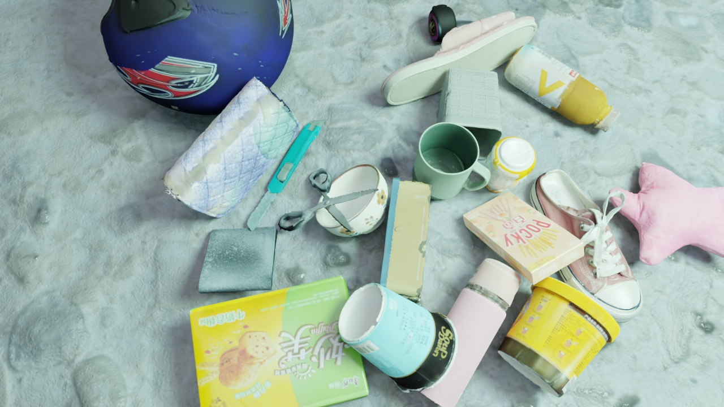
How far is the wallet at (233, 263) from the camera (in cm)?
72.8
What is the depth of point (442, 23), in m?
0.868
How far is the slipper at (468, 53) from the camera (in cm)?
83.4
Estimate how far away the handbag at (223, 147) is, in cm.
73.4
